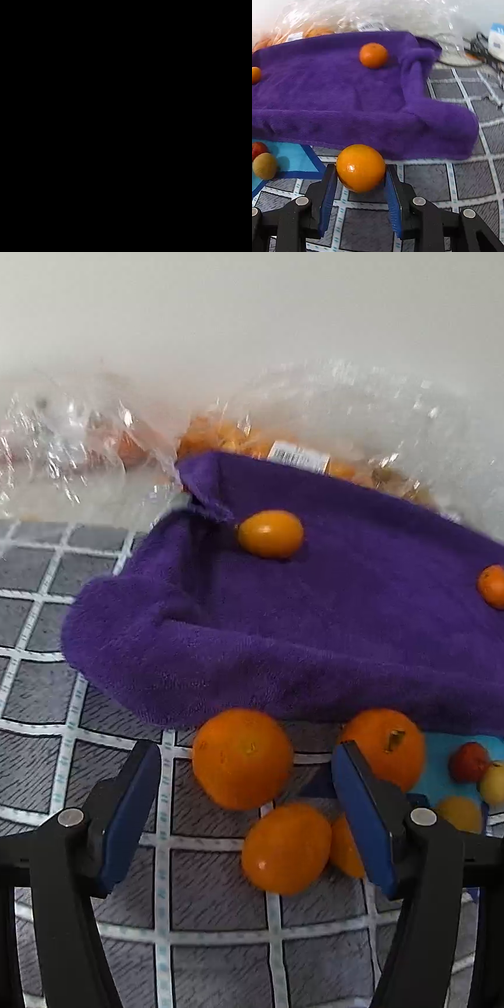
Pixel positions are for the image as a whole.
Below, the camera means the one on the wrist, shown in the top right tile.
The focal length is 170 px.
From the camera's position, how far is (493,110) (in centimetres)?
16.3

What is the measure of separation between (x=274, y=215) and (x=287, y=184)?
7.2 centimetres

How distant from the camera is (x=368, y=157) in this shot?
108mm

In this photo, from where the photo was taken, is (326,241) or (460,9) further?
(460,9)

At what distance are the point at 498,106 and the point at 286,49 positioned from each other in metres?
0.370

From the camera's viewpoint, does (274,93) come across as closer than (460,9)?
Yes

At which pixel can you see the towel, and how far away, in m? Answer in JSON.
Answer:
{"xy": [329, 103], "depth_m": 0.187}

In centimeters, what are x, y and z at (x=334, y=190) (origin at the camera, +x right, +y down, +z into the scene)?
(-2.6, 3.9, 9.6)

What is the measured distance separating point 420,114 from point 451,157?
0.050 metres

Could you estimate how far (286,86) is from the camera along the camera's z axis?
22.2 centimetres

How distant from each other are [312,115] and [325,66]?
0.491 feet

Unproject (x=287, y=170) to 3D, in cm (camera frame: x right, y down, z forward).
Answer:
(-8.3, 4.2, 13.8)

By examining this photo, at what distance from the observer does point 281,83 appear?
0.751 feet

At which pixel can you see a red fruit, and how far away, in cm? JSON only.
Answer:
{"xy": [257, 149], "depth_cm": 13.4}

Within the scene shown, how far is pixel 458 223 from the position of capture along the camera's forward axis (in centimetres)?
6.6

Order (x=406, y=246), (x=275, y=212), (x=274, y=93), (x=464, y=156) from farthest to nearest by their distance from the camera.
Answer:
(x=274, y=93), (x=464, y=156), (x=406, y=246), (x=275, y=212)

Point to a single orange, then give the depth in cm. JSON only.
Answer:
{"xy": [360, 167], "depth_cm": 10.3}

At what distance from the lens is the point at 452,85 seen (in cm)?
20.3

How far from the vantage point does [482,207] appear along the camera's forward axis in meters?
0.104

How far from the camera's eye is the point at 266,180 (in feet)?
0.428
